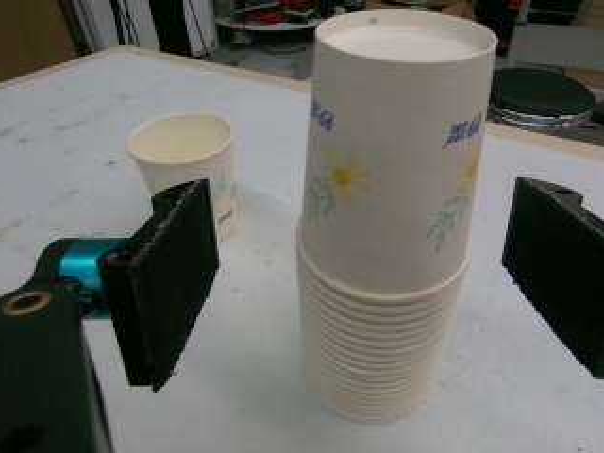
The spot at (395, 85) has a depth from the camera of 0.10 m.
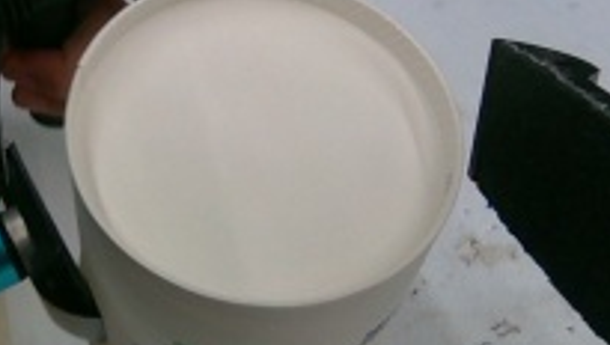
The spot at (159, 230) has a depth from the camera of 0.08 m.
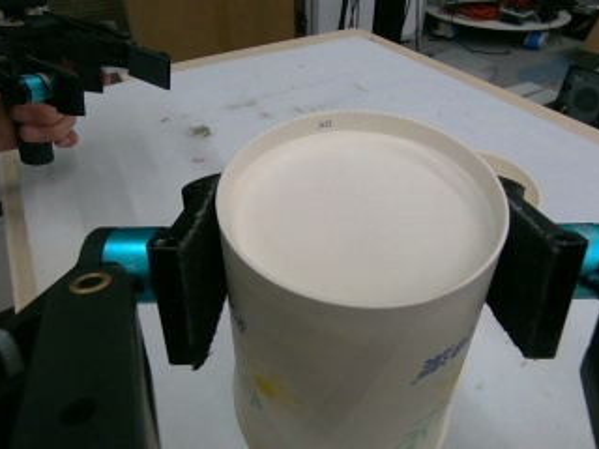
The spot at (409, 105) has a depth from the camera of 0.47 m.
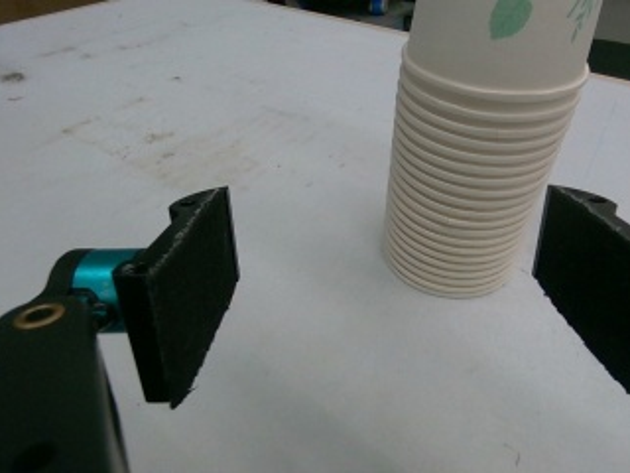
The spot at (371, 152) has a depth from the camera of 0.31 m.
